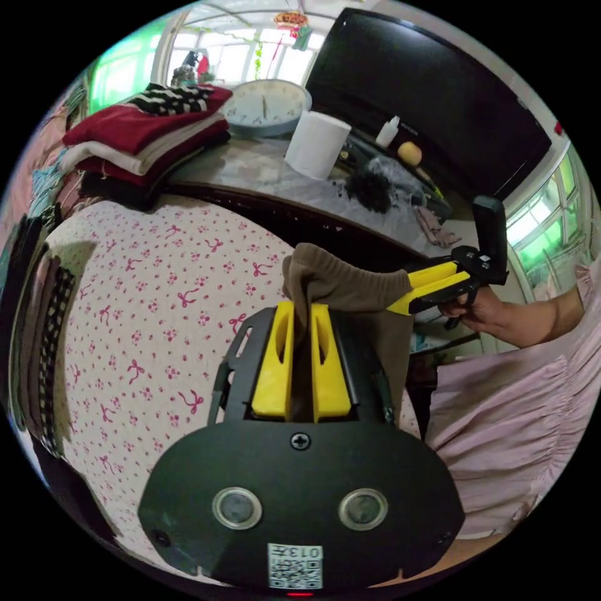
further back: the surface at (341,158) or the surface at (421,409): surface at (341,158)
